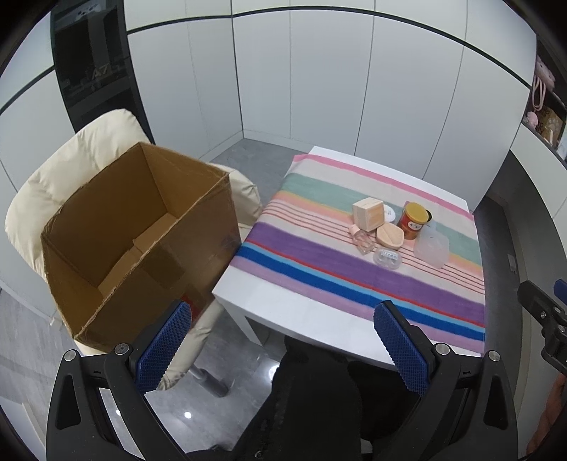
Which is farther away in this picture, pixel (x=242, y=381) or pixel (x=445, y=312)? pixel (x=242, y=381)
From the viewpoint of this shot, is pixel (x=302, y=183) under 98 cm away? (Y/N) Y
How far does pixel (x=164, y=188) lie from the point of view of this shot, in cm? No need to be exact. 45 cm
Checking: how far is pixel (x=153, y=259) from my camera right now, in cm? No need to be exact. 22 cm
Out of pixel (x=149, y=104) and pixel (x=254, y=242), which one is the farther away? pixel (x=149, y=104)
